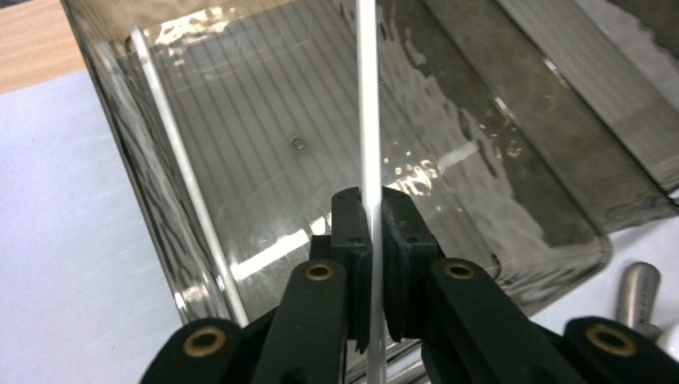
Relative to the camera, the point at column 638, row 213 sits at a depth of 15.7 cm.
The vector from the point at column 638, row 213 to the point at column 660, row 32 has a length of 17.3 cm.
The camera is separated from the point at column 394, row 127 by 22.9 cm.
